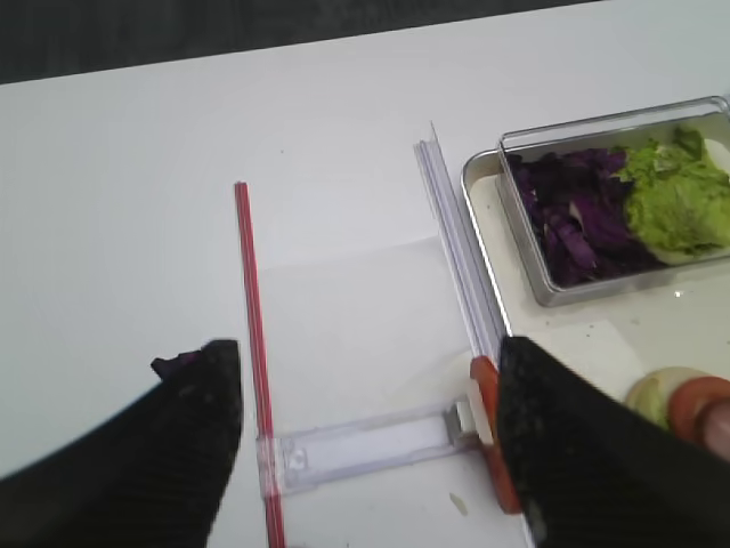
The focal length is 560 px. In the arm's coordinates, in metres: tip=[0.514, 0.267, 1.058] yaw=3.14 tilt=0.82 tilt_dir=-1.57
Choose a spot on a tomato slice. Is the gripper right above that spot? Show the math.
Tomato slice: at (696, 394)
Going straight down, the gripper lands at: (365, 472)
Gap right in the picture: about 0.219 m
Gap up in the picture: about 0.044 m
Picture right, in the arm's axes = (cos(yaw), sin(yaw)) = (cos(3.14), sin(3.14)) = (-1.000, 0.002)
Picture up, in the arm's axes = (-sin(yaw), cos(yaw)) = (-0.002, -1.000)
Move = gap right * picture right + gap up * picture up = 0.219 * (-1.000, 0.002) + 0.044 * (-0.002, -1.000) = (-0.219, -0.044) m
Goal = tip + move = (0.514, 0.267) + (-0.219, -0.044) = (0.295, 0.223) m
Distance to move = sqrt((-0.219)^2 + (-0.044)^2) = 0.223 m
Lined up (within 0.02 m)? 0.223 >= 0.02, so no
